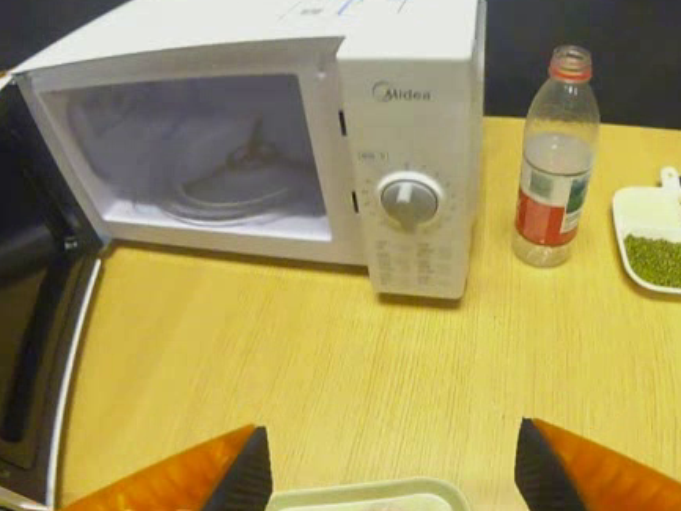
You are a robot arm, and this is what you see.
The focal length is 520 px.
point (518, 35) or point (63, 428) nearer to camera point (63, 428)
Taking 150 mm as the threshold, is the white microwave at (326, 121) beyond it from the camera? Return a boolean. true
Tell me the distance from the viewpoint to point (629, 145). A rough figure will do. 548 mm
